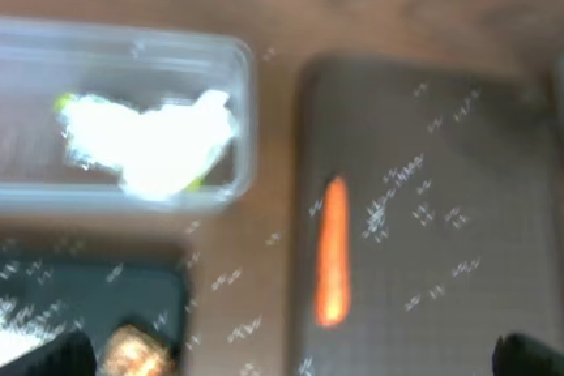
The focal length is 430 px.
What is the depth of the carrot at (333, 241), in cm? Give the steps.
Actual size ≈ 13.8 cm
Opposite edges: (333, 179), (333, 325)
Size in pixels = 325 − 179 = 146 px
Distance = focal length × actual size ÷ size in pixels = 430 × 13.8 ÷ 146 = 40.6 cm
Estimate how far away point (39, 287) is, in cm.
36.0
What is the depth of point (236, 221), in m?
0.41
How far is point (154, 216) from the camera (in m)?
0.39
